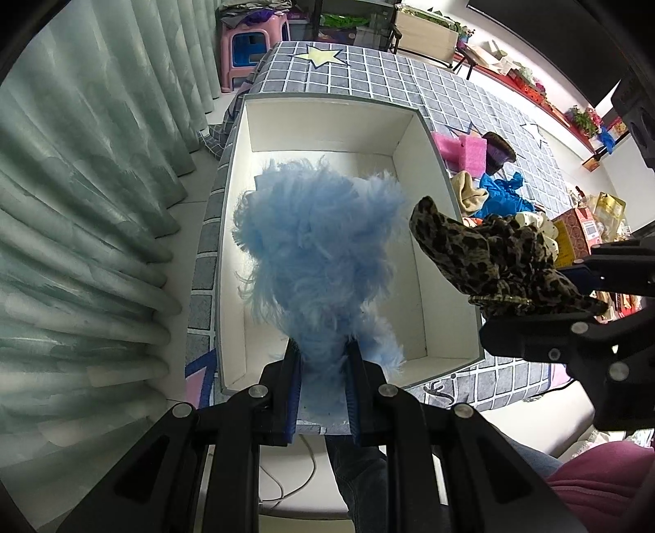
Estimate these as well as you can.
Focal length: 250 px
A string stretched from the point at (162, 365) to the point at (381, 187) would measure 846 mm.
A string stretched from the point at (313, 249) to the point at (190, 355) would measure 217 mm.
A string stretched from the point at (530, 195) to the point at (396, 397) would measure 524 mm.
The z-distance from the camera to the point at (530, 195) is 352 mm.
From where the picture was taken, the point at (381, 187) is about 103 mm away.
In camera coordinates, the point at (162, 365) has a depth of 666 mm.
Of the point at (313, 249) and the point at (190, 355), the more distant from the viewpoint is the point at (190, 355).
In this image, the depth of the point at (396, 397) is roughly 72 mm.
